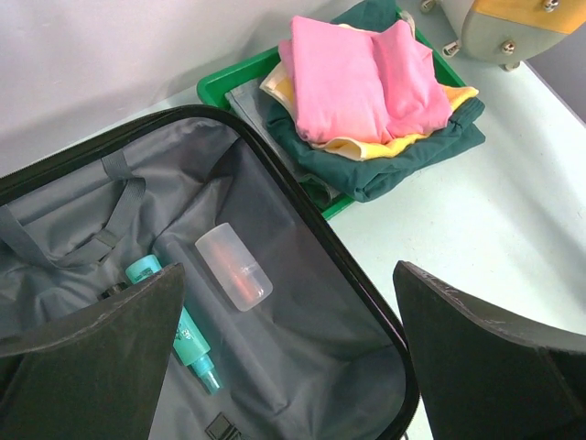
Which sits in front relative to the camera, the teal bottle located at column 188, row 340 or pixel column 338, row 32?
the teal bottle located at column 188, row 340

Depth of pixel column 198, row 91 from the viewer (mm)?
465 mm

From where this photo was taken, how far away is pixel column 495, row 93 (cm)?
65.8 cm

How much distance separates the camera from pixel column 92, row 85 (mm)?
408 mm

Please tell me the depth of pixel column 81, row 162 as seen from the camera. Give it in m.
0.357 m

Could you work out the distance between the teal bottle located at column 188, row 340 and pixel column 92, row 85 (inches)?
12.3 in

